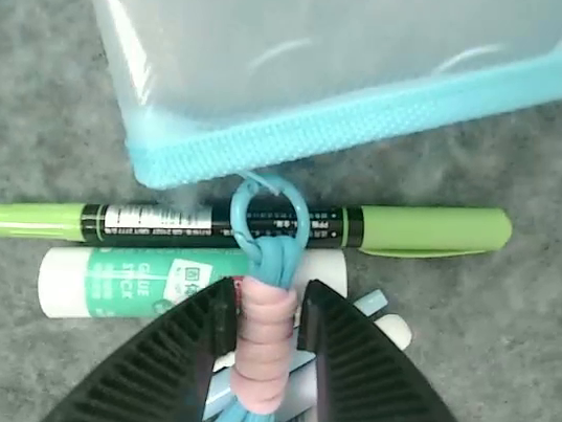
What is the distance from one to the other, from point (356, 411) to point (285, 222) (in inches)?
2.47

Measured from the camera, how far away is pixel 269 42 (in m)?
0.125

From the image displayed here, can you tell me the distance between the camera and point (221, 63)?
126mm

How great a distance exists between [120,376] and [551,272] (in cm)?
13.0

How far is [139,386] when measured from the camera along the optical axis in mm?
91

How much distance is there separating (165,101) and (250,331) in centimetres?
6.6

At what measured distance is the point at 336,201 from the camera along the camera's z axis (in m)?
0.140

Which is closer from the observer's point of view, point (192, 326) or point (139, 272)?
point (192, 326)

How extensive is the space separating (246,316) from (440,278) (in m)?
0.064

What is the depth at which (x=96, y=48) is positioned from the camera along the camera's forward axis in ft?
0.404

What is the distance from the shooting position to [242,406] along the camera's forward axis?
148 millimetres

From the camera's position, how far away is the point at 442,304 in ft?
0.503

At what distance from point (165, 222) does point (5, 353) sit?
2.91 inches

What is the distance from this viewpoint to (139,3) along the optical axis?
120mm

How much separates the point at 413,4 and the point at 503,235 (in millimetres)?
68

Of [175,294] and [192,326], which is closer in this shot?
[192,326]

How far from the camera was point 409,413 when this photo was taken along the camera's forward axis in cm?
8.6

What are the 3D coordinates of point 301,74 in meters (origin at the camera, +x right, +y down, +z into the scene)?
(0.006, -0.036, 0.128)

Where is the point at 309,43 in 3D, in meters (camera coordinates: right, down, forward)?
(0.007, -0.044, 0.125)

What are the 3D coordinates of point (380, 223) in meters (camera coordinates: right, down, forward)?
(0.028, 0.004, 0.138)
